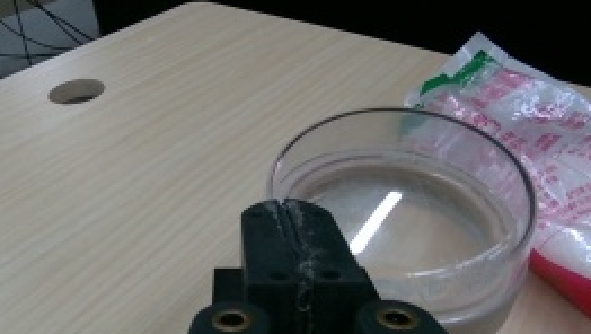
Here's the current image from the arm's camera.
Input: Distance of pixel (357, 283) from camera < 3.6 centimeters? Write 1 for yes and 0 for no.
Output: 0
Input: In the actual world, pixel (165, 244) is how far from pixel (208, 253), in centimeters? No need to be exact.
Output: Approx. 3 centimeters.
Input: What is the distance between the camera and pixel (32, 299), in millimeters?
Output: Approx. 234 millimeters.
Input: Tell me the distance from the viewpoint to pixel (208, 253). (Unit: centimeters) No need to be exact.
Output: Approx. 27 centimeters.
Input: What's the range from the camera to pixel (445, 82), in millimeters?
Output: Approx. 344 millimeters.
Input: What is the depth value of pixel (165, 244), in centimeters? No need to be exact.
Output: Approx. 27 centimeters.
